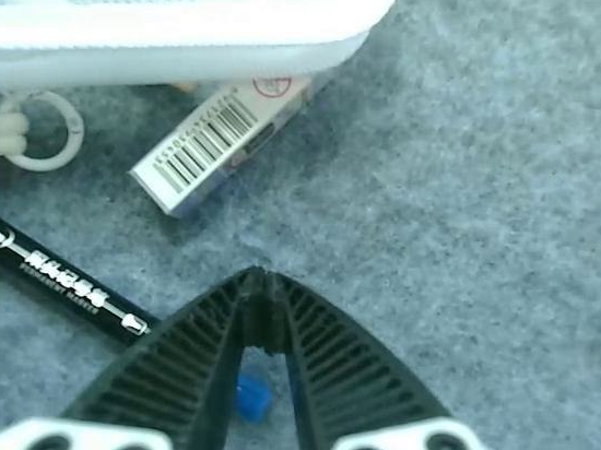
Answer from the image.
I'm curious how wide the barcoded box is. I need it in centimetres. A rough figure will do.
2
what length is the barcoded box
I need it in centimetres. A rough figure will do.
5
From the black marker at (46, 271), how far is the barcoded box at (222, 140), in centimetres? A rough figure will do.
6
